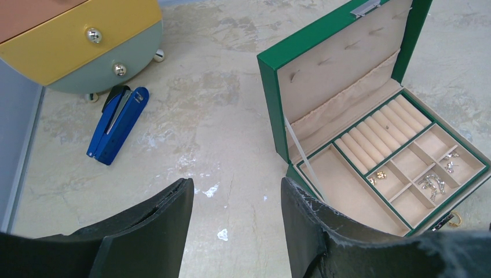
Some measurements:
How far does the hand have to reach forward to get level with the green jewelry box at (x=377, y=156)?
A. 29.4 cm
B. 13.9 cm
B
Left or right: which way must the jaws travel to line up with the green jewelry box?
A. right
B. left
A
